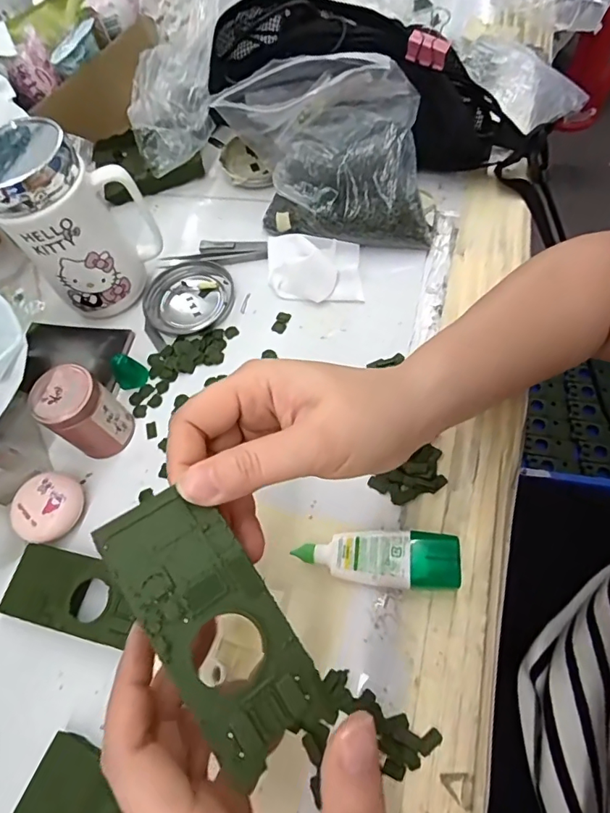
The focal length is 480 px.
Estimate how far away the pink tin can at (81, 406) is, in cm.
34.3
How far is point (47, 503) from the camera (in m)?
0.327
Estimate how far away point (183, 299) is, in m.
0.419
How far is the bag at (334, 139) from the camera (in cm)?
40.2
